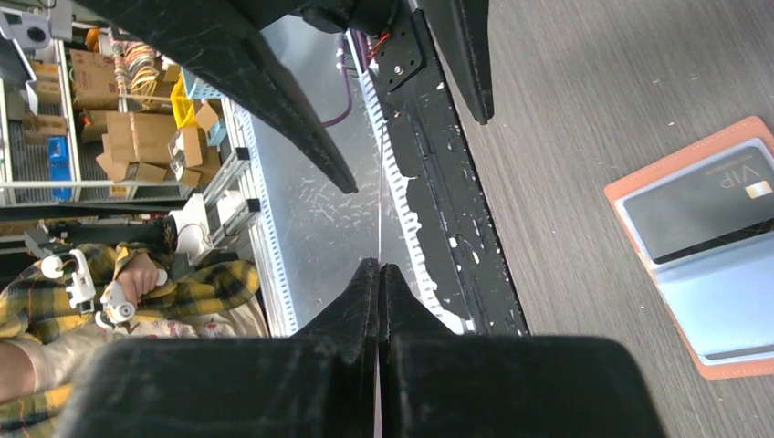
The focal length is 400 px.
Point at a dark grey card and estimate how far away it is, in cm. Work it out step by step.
Location: (716, 200)
Edge pixels: (691, 171), (716, 237)
Size in pixels = √((716 - 691)² + (237 - 171)²) = 71 px
Physical size ≈ 4.9 cm
Depth = focal length · physical size / size in pixels = 400 · 4.9 / 71 = 27.6 cm
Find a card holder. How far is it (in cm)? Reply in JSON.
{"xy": [713, 280], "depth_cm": 27.4}
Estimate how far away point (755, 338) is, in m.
0.260
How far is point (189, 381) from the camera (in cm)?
3.1
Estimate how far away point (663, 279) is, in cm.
29.6
